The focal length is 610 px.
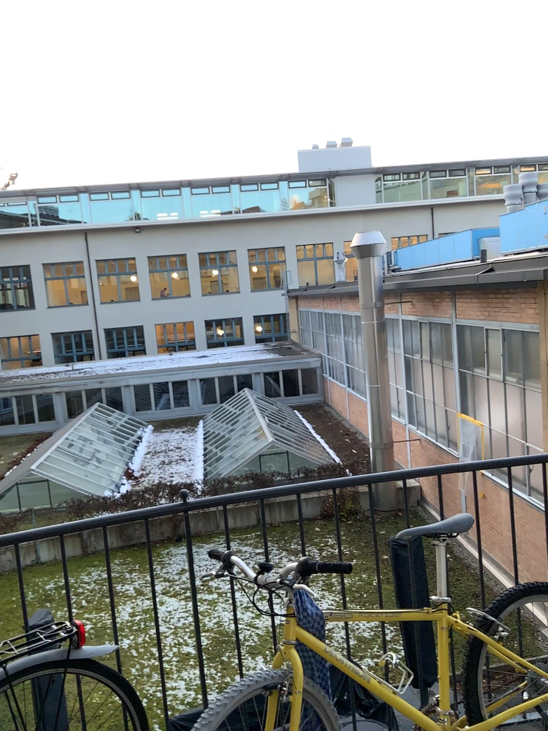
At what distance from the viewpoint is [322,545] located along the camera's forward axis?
2.26m

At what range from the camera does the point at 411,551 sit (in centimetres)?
201

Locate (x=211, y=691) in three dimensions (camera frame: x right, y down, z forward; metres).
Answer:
(-0.19, 1.05, 1.92)

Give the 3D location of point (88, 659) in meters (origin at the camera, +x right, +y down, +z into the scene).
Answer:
(-0.56, 0.91, 1.84)

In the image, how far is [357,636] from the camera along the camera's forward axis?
2.10m

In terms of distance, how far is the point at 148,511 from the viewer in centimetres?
191

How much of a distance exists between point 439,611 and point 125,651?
3.32 ft

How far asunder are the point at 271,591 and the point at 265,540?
0.34 meters

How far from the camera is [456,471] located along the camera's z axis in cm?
214

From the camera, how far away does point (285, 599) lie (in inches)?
72.0

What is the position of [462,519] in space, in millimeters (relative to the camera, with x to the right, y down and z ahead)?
(640, 547, 2055)

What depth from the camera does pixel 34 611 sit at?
73.6 inches

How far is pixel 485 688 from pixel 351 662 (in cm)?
43

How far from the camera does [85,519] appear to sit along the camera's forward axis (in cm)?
187

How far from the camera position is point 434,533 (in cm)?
202
